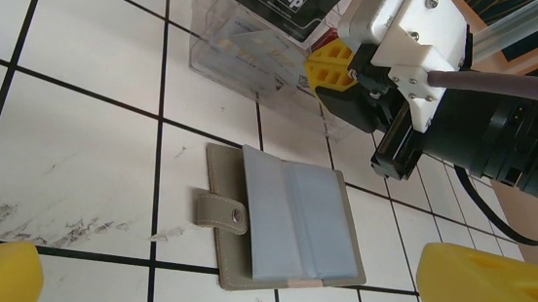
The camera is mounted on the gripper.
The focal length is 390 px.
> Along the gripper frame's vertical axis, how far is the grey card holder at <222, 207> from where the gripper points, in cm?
down 9.3
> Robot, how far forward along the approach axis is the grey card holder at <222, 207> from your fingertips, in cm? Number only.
13.4
